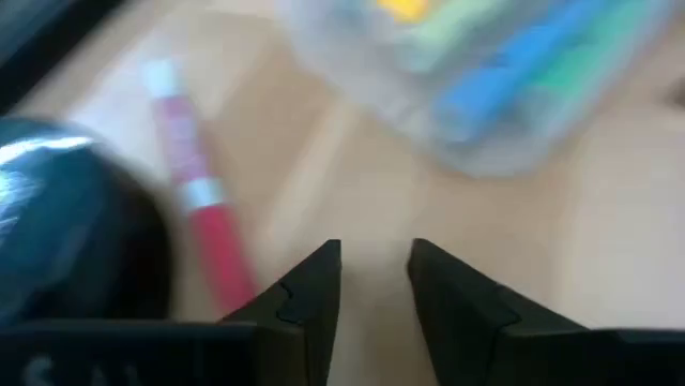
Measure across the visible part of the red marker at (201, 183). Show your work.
Physical span: about 1.4 cm
Opposite edges: (179, 191), (216, 178)
Apparent span = sqrt((216 - 179)^2 + (191 - 178)^2) = 39 px
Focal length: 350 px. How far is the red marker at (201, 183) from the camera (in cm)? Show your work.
Distance = focal length * physical span / apparent span = 350 * 1.4 / 39 = 12.6 cm
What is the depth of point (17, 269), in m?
0.08
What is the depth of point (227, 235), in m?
0.11
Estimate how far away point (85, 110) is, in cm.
15.0
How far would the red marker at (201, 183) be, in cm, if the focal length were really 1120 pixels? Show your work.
Distance = focal length * physical span / apparent span = 1120 * 1.4 / 39 = 40.2 cm
